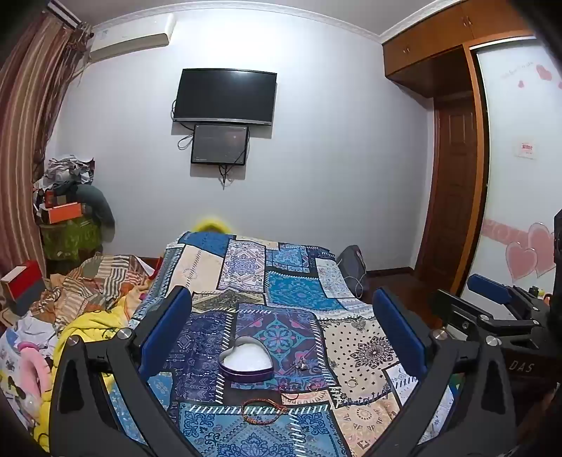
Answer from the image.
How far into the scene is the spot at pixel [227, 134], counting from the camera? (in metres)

1.4 m.

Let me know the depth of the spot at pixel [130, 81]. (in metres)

1.1 m.

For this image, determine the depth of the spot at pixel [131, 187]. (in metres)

1.4 m.

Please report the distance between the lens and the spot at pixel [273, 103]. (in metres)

1.4 m.

